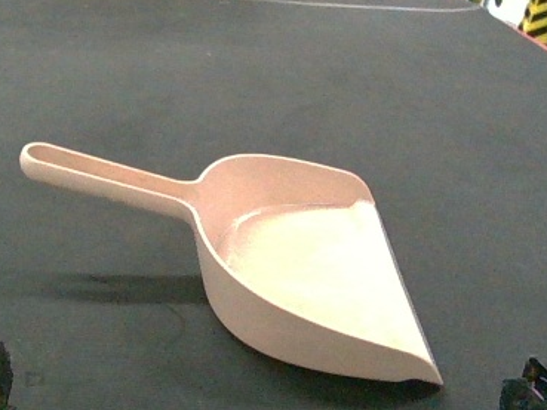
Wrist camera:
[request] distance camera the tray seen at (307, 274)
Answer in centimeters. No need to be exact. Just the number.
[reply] 45
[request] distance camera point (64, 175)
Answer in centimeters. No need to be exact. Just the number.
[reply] 41
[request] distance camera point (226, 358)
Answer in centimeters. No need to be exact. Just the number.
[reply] 37
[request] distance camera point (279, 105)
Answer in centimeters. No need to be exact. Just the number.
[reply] 80
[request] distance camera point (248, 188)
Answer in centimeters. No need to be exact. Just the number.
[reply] 52
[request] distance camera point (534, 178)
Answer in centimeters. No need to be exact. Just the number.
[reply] 66
